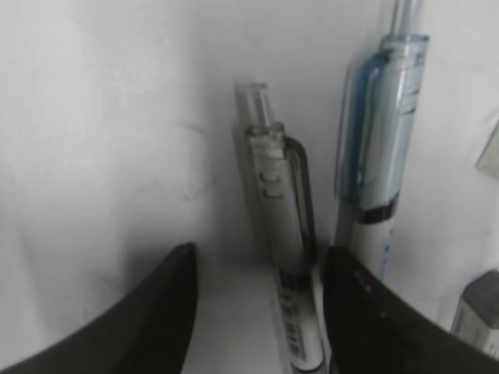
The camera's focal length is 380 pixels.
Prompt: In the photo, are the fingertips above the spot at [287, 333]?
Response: Yes.

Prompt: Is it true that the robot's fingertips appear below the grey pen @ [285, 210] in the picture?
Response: Yes.

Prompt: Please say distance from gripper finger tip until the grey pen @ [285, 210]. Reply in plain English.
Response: The gap between the jaw tips and the grey pen @ [285, 210] is about 2.7 centimeters.

